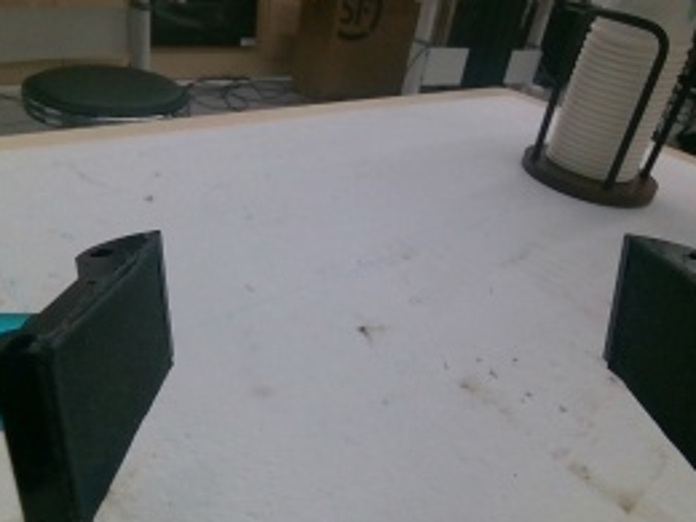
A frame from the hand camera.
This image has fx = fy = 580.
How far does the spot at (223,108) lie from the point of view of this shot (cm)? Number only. 238.0
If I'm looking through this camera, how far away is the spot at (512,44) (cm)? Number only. 150.7
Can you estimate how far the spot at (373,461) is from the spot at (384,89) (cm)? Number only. 275.1
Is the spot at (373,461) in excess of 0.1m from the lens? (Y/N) Y
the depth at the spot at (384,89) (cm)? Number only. 279.6
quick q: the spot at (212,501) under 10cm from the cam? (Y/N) N
